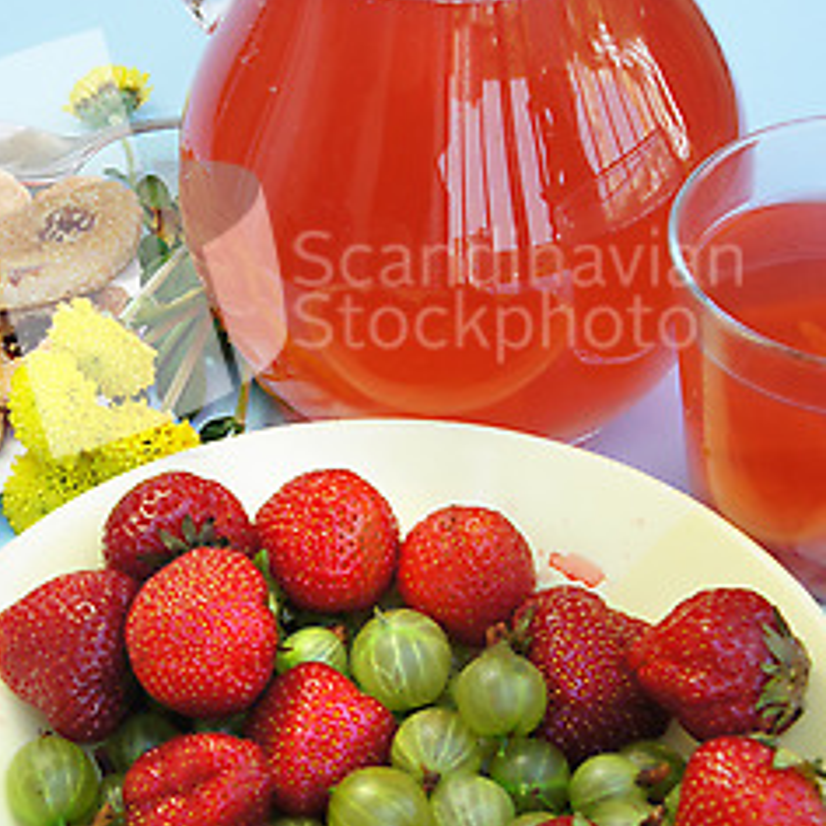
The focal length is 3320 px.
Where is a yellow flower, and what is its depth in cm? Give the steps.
Pixel: (85, 470)
Edge pixels: (5, 502), (190, 428)
Size in the image = √((190 − 5)² + (502 − 428)²) = 199 px
Real size ≈ 4.7 cm
Distance = focal length × real size / size in the image = 3320 × 4.7 / 199 = 78.4 cm
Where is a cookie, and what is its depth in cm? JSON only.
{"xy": [40, 250], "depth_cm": 84.5}
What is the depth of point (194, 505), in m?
0.731
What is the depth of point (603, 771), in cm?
68.4
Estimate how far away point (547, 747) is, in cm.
70.0
